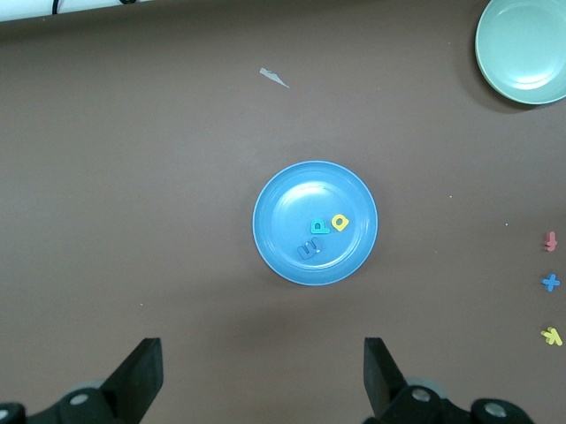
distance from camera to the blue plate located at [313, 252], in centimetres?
approx. 55.5 centimetres
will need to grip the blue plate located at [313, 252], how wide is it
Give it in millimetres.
approx. 196 millimetres
